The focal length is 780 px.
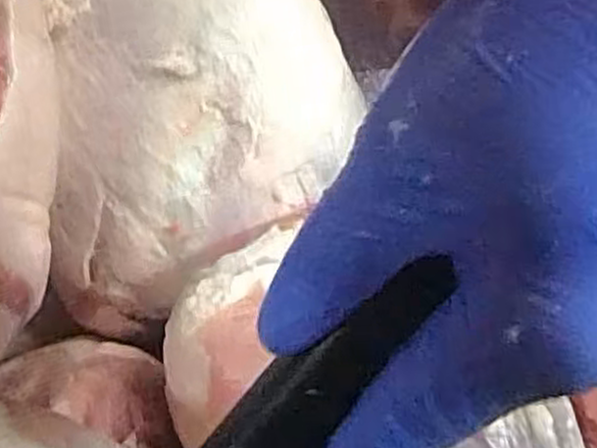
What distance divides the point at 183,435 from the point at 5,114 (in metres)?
0.20

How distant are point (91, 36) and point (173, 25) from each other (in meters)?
0.05

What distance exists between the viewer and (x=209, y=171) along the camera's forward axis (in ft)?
1.52

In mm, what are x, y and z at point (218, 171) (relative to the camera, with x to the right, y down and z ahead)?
(-50, -32, 465)

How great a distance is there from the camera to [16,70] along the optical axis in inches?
14.33

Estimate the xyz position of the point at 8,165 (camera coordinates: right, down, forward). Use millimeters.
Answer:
(-140, -28, 357)

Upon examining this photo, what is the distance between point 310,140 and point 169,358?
0.498 ft

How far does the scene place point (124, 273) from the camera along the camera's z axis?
488 mm

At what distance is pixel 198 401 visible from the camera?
0.42 m

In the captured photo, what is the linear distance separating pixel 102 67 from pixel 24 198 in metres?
0.13

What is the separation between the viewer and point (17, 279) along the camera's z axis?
1.185 ft

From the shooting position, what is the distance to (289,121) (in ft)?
1.53

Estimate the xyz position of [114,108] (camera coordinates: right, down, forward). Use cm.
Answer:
(-11.3, -7.1, 46.1)

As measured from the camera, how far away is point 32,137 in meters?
0.38

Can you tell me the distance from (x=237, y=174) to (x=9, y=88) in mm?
153

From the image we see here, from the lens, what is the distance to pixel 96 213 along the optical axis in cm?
47.2

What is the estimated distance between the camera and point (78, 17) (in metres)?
0.47
